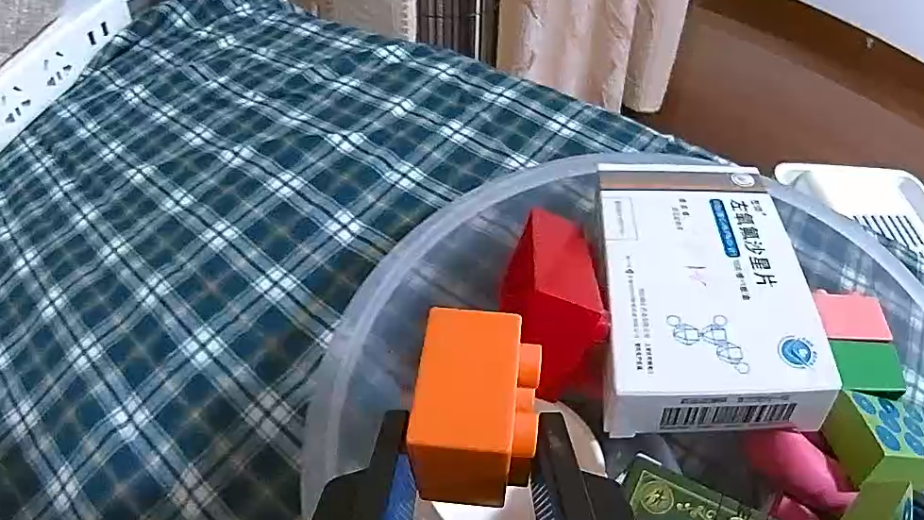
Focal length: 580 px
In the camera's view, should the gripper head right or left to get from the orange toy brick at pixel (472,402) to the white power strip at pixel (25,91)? Left.
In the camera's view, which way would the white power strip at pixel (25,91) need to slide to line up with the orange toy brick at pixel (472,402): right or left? Right.
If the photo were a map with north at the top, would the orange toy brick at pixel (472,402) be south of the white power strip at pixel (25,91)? Yes.
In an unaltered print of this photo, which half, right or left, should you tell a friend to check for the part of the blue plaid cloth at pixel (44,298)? Left.
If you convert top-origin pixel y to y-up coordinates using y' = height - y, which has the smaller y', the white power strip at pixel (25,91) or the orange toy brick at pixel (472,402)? The orange toy brick.
